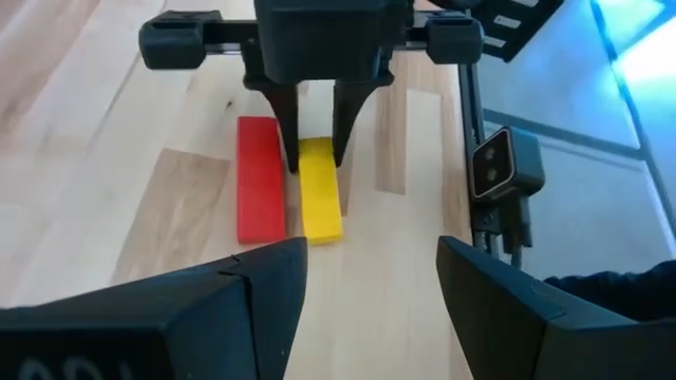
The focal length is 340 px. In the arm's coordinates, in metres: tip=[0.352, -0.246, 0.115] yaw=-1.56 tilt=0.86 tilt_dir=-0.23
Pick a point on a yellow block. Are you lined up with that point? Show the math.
Yellow block: at (322, 220)
Where the gripper would land if lowered straight down: (307, 310)
Offset right in the picture ≈ 0.006 m
Offset up in the picture ≈ 0.057 m
Picture right, in the arm's axes = (cos(yaw), sin(yaw)) = (cos(-1.56), sin(-1.56)) = (0.011, -1.000)
Picture up, in the arm's axes = (-sin(yaw), cos(yaw)) = (1.000, 0.011)
Move = offset right × picture right + offset up × picture up = 0.006 × (0.011, -1.000) + 0.057 × (1.000, 0.011) = (0.057, -0.005) m
Target = tip + move = (0.352, -0.246) + (0.057, -0.005) = (0.409, -0.251) m
Distance to move = √(0.057² + (-0.005)²) = 0.057 m
Lined up (within 0.02 m)? 0.057 ≥ 0.02, so no
